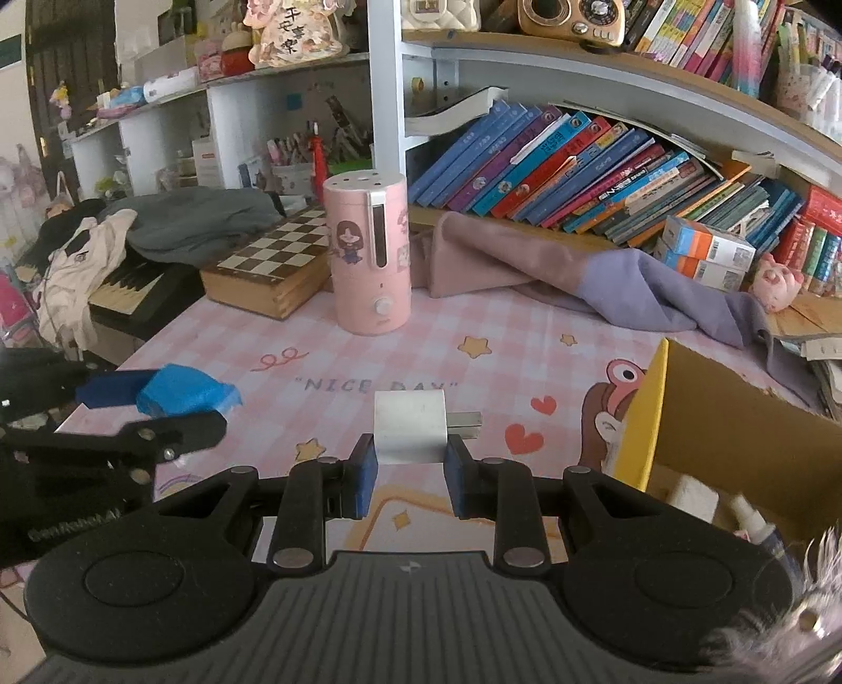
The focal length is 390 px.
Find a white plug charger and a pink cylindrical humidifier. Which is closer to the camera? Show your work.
White plug charger: pixel (410, 426), depth ~ 13.8 cm
Pink cylindrical humidifier: pixel (369, 252), depth ~ 36.9 cm
Compare the depths: 13.8 < 36.9
Answer: white plug charger
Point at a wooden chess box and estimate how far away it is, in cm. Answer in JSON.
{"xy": [268, 267], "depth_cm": 46.3}
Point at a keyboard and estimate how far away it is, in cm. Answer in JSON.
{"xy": [136, 291], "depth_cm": 51.4}
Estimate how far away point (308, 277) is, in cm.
47.9
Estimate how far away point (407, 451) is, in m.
0.14
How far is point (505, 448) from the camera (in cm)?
31.5
